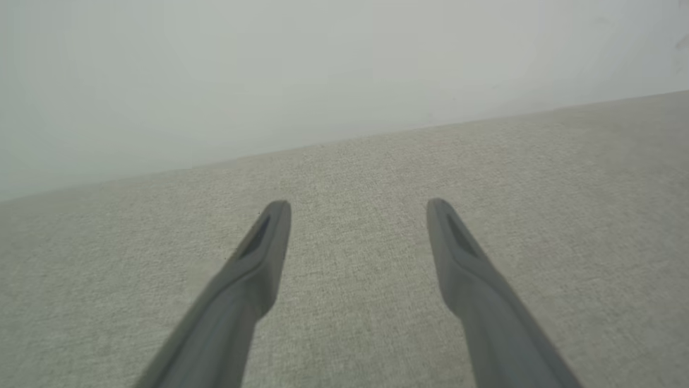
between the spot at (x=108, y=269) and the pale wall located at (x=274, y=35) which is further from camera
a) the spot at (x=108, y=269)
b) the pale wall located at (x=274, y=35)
b
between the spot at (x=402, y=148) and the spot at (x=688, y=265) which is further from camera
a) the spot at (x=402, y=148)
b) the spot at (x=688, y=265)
a
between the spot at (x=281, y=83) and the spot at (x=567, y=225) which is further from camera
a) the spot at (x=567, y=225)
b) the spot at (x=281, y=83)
b
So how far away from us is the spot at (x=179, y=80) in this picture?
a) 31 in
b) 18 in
b
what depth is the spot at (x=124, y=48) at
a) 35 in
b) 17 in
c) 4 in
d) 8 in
b
